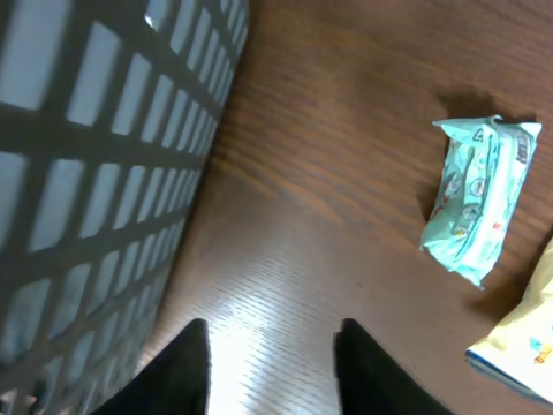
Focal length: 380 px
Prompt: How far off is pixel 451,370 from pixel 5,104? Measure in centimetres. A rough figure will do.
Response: Pixel 451,370 lies at a distance from pixel 5,104 of about 33 cm.

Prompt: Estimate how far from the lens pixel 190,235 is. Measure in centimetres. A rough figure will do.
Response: Along the camera's viewing axis, pixel 190,235 is 31 cm out.

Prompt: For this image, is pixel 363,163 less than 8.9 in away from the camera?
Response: no

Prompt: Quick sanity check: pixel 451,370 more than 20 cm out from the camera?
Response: yes

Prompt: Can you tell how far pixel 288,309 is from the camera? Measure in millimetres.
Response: Relative to the camera, pixel 288,309 sits at a depth of 309 mm.

